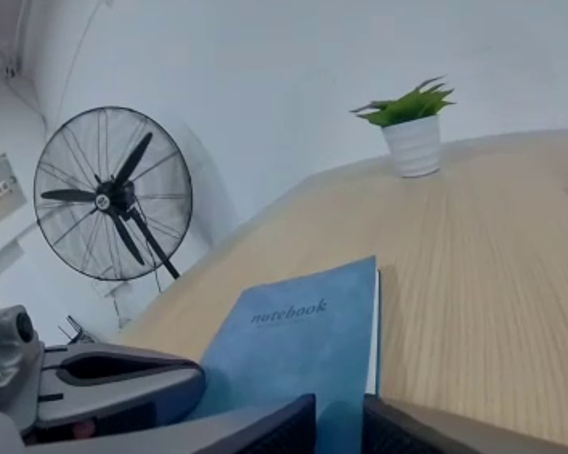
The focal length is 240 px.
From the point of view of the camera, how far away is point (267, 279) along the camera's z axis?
0.906 feet

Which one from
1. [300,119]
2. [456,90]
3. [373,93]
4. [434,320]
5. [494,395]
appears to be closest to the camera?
[494,395]

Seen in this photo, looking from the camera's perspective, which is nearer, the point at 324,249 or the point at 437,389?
the point at 437,389

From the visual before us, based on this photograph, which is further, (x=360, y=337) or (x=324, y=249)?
(x=324, y=249)

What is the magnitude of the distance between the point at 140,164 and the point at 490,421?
48.75 inches

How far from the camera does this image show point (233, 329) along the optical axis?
186mm

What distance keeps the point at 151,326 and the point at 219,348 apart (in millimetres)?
203

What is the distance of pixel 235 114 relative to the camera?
915 mm

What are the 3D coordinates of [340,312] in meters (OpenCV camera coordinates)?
(0.036, 0.054, 0.146)

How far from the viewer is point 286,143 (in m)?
0.869

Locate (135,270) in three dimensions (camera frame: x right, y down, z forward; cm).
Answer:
(-71.7, 17.8, 111.4)

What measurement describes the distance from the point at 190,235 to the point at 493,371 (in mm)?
1526

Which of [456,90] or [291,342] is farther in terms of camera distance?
[456,90]

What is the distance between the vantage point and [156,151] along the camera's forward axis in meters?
1.006

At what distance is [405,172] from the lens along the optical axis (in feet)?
1.326

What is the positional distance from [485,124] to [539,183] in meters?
0.435

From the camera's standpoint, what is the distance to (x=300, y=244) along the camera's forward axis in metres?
0.327

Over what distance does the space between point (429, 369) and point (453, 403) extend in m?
0.023

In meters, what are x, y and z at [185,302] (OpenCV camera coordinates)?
(-0.143, 0.101, 0.333)

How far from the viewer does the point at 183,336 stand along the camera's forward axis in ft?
0.818

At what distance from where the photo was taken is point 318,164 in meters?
0.843

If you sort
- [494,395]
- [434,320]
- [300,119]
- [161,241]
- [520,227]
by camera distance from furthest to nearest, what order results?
[161,241], [300,119], [520,227], [434,320], [494,395]

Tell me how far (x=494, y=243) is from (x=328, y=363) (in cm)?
17.0
